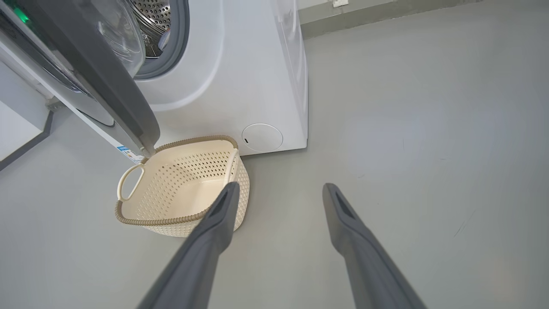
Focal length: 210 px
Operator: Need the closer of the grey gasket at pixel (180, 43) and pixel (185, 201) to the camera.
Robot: The grey gasket at pixel (180, 43)
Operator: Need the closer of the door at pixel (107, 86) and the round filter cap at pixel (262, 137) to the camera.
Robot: The door
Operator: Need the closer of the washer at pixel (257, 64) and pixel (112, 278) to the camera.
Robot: The washer at pixel (257, 64)
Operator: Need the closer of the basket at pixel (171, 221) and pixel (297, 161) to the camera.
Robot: The basket at pixel (171, 221)
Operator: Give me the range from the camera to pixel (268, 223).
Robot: 46.2 cm
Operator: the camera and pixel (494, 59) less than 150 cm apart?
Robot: Yes
